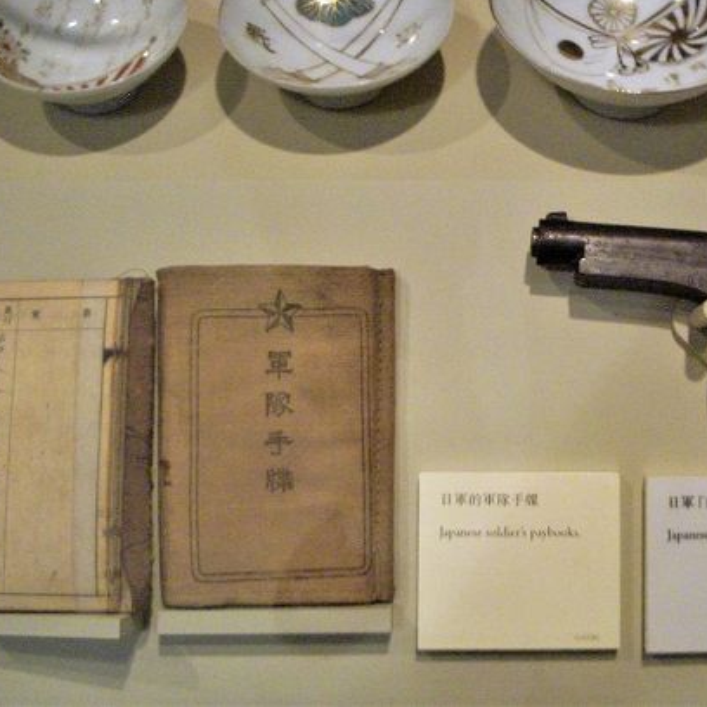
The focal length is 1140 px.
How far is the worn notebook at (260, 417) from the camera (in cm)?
45.3
